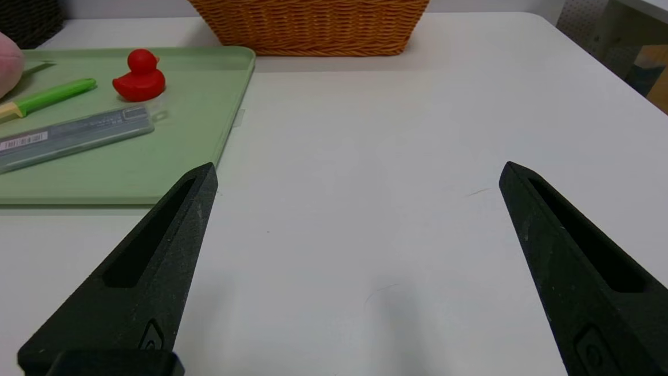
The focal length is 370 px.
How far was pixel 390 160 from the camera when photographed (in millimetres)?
300

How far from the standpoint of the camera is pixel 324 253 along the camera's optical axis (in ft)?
0.760

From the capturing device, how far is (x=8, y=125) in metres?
0.341

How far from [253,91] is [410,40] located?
0.228 m

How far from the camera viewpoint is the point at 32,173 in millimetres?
289

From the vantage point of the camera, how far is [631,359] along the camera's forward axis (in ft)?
0.211

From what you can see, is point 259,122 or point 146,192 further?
point 259,122

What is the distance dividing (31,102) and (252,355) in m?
0.346

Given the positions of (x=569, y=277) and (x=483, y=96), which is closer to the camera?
(x=569, y=277)

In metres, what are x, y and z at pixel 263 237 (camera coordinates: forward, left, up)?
(0.242, 0.047, -0.032)

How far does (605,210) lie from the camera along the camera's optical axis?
25.8 centimetres

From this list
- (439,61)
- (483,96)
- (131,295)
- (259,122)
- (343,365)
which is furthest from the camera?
(439,61)

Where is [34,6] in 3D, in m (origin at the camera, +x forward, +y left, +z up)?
(0.475, 0.394, 0.239)

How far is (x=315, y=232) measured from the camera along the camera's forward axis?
0.245 metres

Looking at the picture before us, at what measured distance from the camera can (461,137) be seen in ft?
1.063

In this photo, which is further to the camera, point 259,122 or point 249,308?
point 259,122

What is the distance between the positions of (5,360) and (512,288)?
27.2 cm

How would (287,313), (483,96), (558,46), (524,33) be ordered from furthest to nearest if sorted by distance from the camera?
(524,33)
(558,46)
(483,96)
(287,313)

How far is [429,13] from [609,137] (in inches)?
13.46

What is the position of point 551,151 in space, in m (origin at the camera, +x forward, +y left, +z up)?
(0.307, -0.178, 0.030)

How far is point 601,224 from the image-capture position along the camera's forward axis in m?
0.247

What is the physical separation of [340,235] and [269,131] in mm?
137

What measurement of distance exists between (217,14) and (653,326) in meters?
0.444
